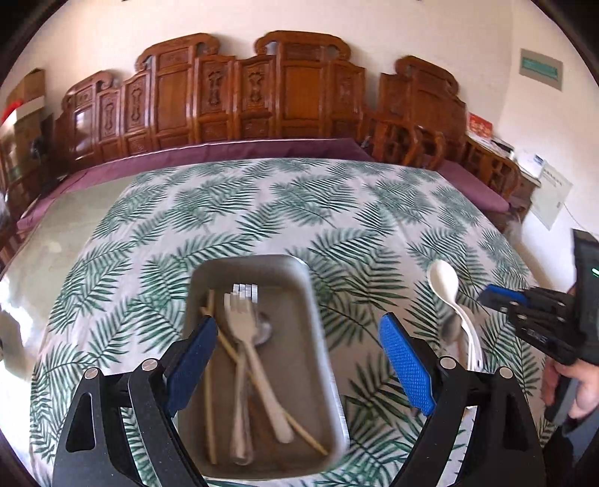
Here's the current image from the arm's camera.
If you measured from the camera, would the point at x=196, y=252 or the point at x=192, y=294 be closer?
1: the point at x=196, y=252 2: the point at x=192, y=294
2
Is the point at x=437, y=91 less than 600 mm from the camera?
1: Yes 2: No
2
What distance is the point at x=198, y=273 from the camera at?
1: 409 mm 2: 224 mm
2
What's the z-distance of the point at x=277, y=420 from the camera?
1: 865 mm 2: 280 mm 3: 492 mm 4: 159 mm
4
